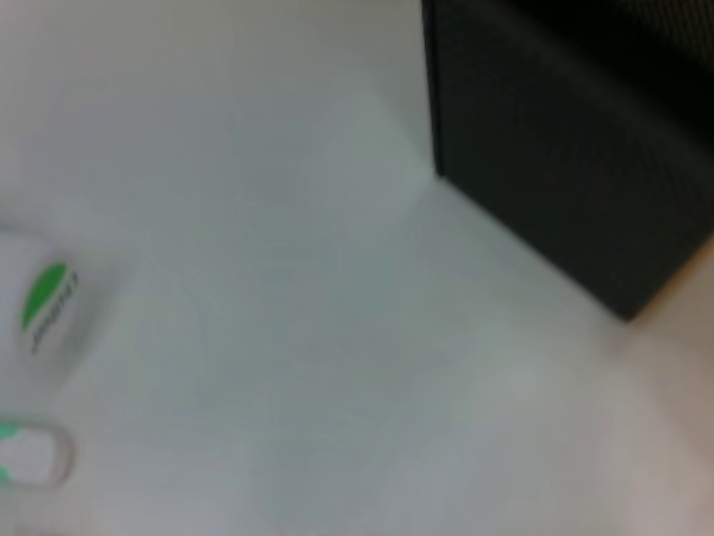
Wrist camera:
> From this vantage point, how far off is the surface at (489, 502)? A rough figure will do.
Maybe 23cm.
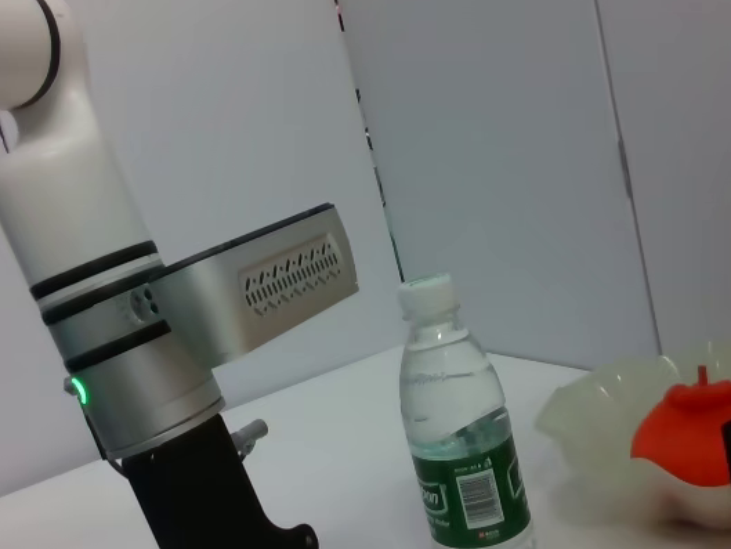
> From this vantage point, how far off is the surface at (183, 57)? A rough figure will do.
Maybe 92cm.
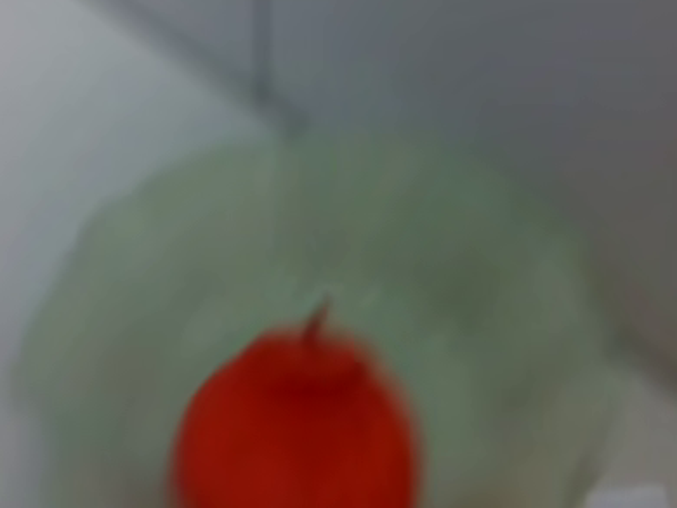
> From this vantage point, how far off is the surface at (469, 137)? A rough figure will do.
Maybe 43cm.
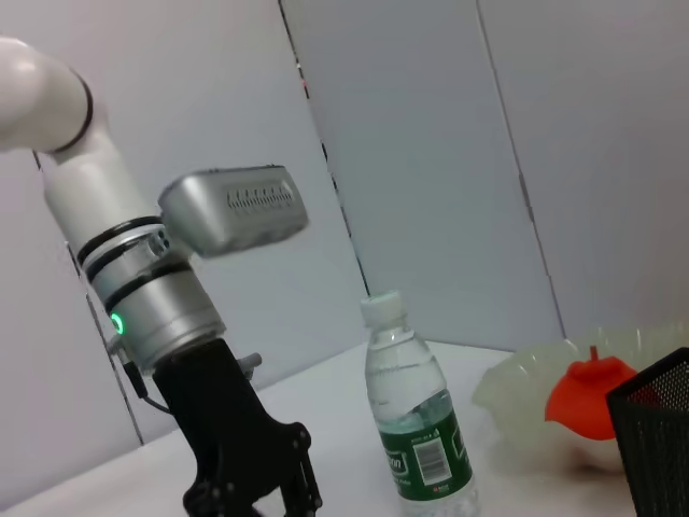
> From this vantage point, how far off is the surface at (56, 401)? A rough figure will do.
Maybe 87cm.
